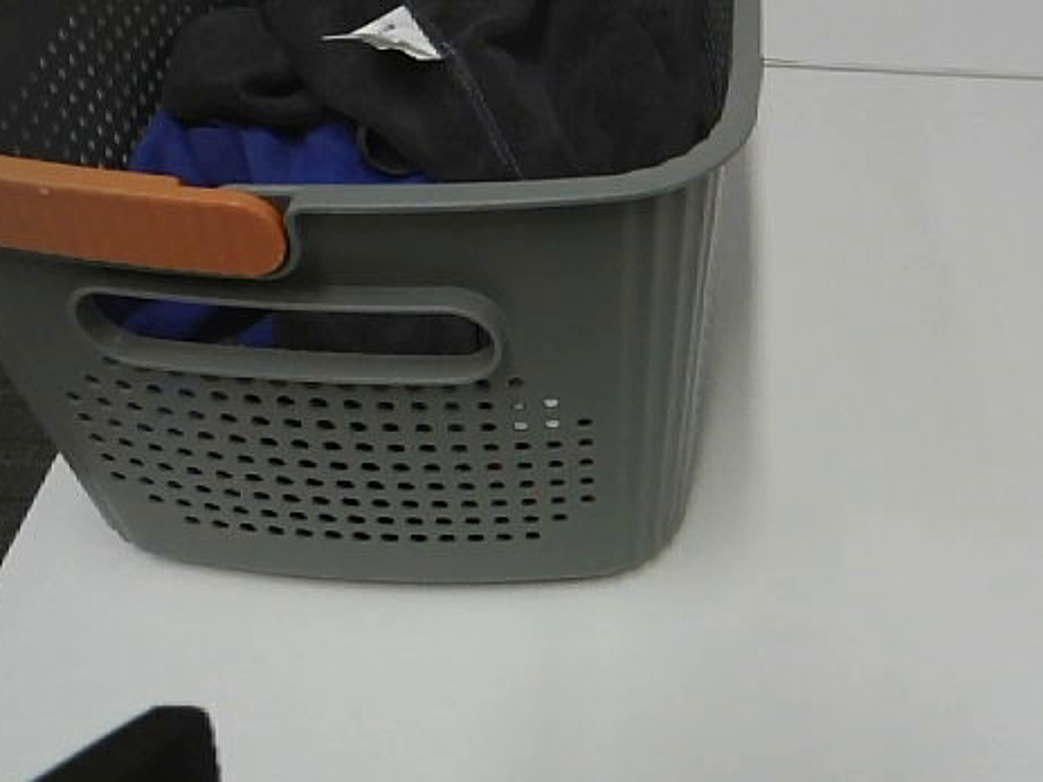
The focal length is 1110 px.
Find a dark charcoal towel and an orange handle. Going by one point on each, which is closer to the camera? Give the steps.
Dark charcoal towel: pixel (538, 79), depth ≈ 47.4 cm
Orange handle: pixel (109, 221), depth ≈ 28.0 cm
Depths: 28.0 < 47.4
Closer to the camera: orange handle
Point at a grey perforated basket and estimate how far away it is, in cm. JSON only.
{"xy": [432, 450], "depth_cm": 36.1}
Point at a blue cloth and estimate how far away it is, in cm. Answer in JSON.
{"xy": [252, 162], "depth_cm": 43.7}
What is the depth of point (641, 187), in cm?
28.4
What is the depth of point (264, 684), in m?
0.40
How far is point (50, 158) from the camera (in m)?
0.41
